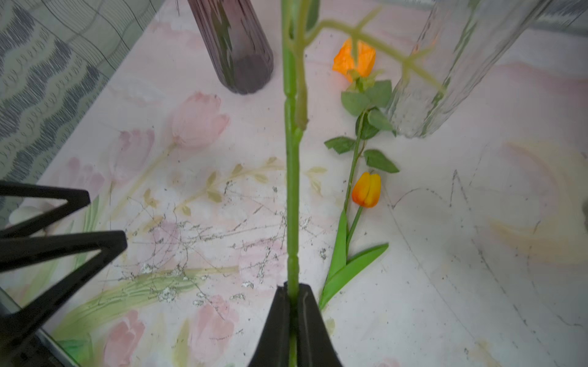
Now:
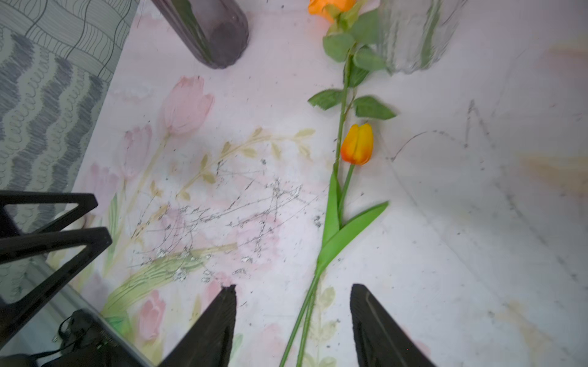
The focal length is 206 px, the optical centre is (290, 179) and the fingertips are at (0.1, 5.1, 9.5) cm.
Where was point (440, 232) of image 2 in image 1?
[428, 275]
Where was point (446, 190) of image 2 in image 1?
[435, 239]
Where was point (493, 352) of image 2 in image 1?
out of view
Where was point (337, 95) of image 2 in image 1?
[351, 144]
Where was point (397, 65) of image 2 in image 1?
[400, 129]
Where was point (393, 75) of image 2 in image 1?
[396, 136]
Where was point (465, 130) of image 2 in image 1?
[450, 193]
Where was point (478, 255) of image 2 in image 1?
[457, 298]
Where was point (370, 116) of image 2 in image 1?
[378, 168]
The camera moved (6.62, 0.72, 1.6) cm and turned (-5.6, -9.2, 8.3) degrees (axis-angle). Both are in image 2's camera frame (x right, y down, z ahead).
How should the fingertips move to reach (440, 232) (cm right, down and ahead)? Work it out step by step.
Same point in image 1: (428, 275)
Lens distortion: small
Without the rotation = (428, 275) rotated by (5.6, 9.2, -8.3) degrees = (488, 238)
Shift in x = 488 - 440 = 48 px
Pixels from centre = 488 - 290 = 198 px
Depth = (focal length * move right - pixels from centre * move ahead) / shift = (206 * 6.62 - 198 * 1.6) / 48 = (1363.72 - 316.8) / 48 = 1046.92 / 48 = 21.8 cm
Right of the camera: about 15.8 cm
Down from the camera: about 5.3 cm
Offset = (right, down, depth) - fingertips = (15.8, 5.3, 21.8) - (0.1, 5.1, 9.5) = (15.7, 0.2, 12.3) cm
Would closing now pinch that exact spot? no
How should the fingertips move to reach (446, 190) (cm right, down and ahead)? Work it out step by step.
Same point in image 1: (435, 239)
Lens distortion: small
Without the rotation = (435, 239) rotated by (5.6, 9.2, -8.3) degrees = (494, 198)
Shift in x = 494 - 446 = 48 px
Pixels from centre = 494 - 290 = 204 px
Depth = (focal length * move right - pixels from centre * move ahead) / shift = (206 * 6.62 - 204 * 1.6) / 48 = (1363.72 - 326.4) / 48 = 1037.32 / 48 = 21.6 cm
Right of the camera = (x - centre x) * depth / focal length = (446 - 290) * 21.6 / 206 = 16.4 cm
Down from the camera = (y - centre y) * depth / focal length = (190 - 179) * 21.6 / 206 = 1.2 cm
Offset = (right, down, depth) - fingertips = (16.4, 1.2, 21.6) - (0.1, 5.1, 9.5) = (16.3, -3.9, 12.1) cm
Would closing now pinch that exact spot? no
